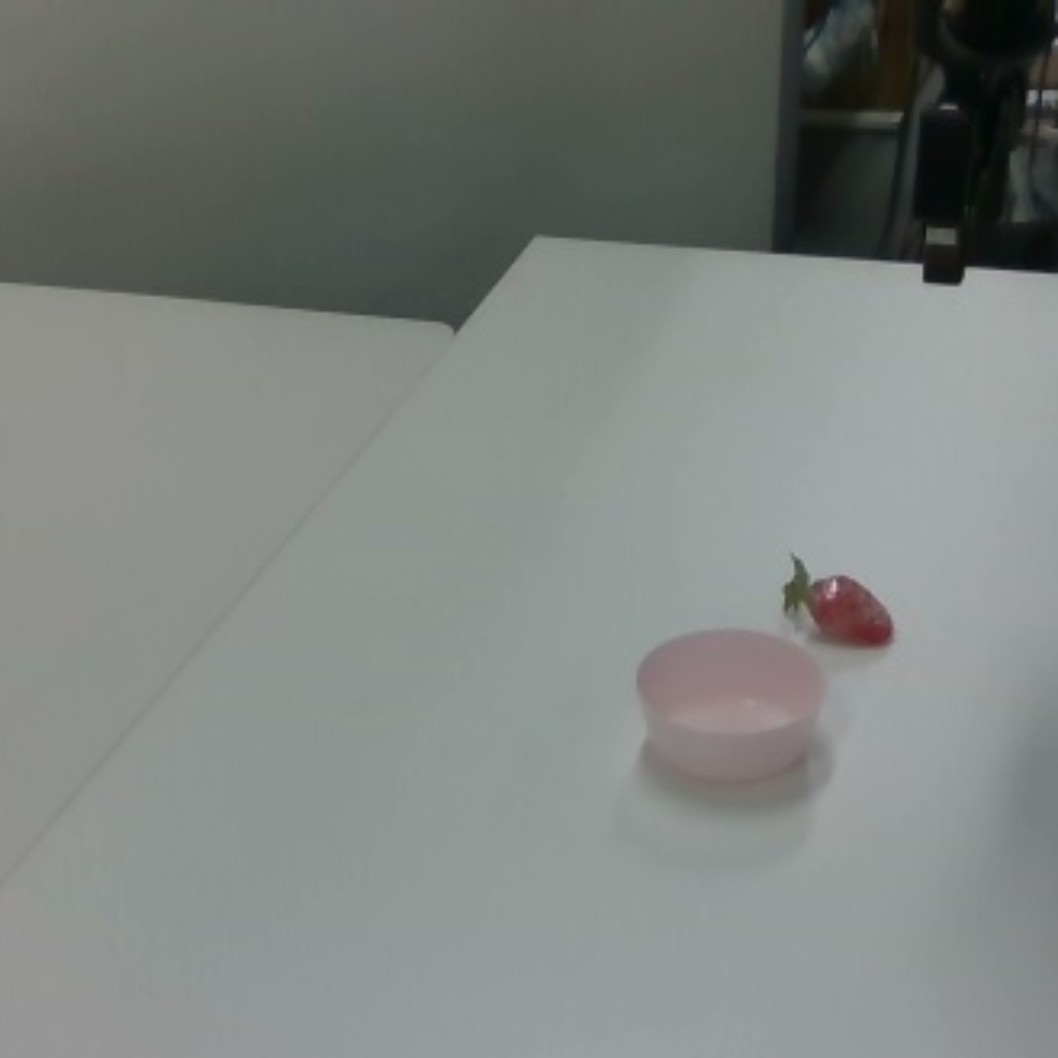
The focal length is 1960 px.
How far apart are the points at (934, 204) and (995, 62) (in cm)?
7.5
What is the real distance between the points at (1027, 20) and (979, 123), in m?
0.06
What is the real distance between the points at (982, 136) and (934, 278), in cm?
7.7
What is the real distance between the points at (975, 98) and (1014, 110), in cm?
6.0
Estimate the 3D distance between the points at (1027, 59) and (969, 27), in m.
0.04
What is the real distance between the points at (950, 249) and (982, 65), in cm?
9.5
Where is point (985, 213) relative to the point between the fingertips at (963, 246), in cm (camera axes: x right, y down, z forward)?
2.1, -2.6, 2.7
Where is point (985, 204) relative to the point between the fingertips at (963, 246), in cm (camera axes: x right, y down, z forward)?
2.0, -3.1, 2.4
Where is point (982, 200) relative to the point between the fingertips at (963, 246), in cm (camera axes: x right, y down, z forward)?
1.8, -3.3, 2.4
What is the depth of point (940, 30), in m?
1.02
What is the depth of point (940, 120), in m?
1.01
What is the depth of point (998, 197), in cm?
113.8
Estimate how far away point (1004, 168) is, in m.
1.13
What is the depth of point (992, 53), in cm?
101.6
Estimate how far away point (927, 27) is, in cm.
102.7
